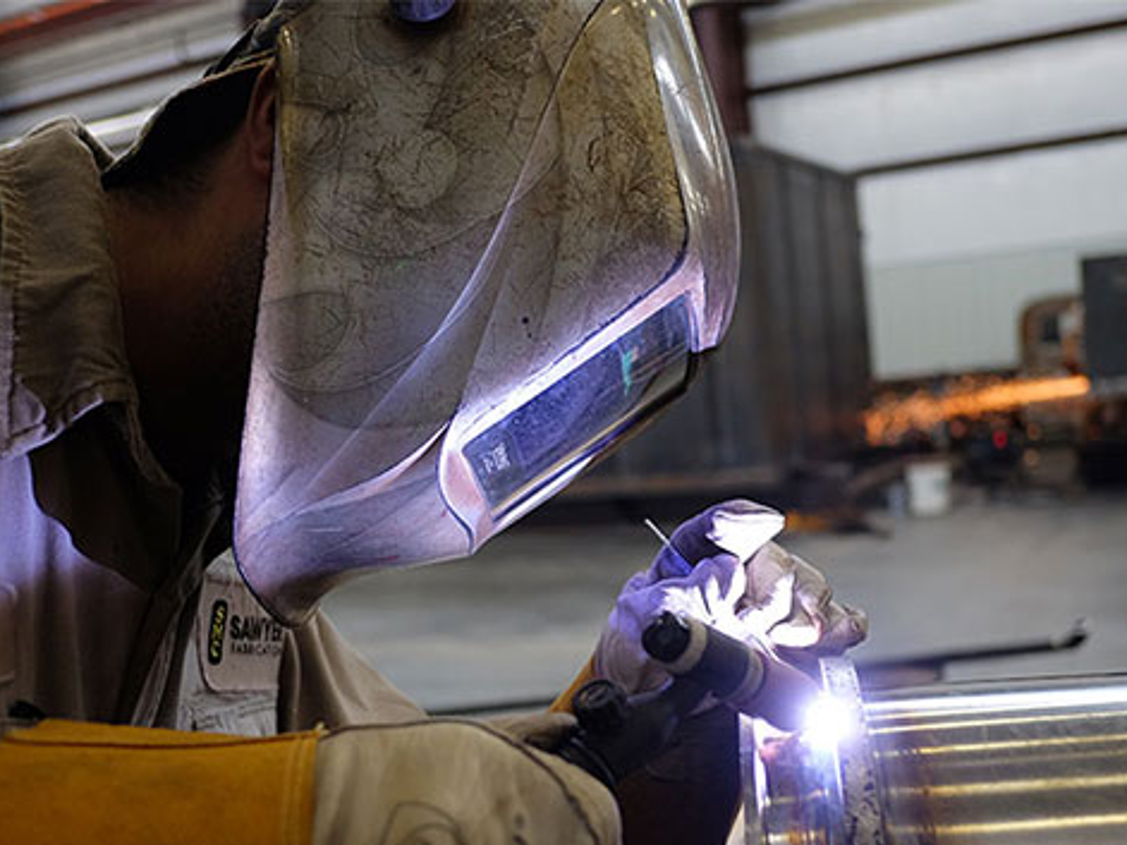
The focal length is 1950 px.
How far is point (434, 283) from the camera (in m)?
1.009
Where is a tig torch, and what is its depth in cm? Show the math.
Position in the image: (663, 709)
Opposite edges: (561, 748), (795, 669)
Apparent span = √((795 − 561)² + (748 − 669)²) = 247 px
Physical span ≈ 12.6 cm
Distance from the camera = focal length × physical span ÷ apparent span = 1950 × 12.6 ÷ 247 = 99.5 cm
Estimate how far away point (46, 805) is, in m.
0.894
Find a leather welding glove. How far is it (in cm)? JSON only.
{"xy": [707, 740], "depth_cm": 123.8}
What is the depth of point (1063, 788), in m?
1.024
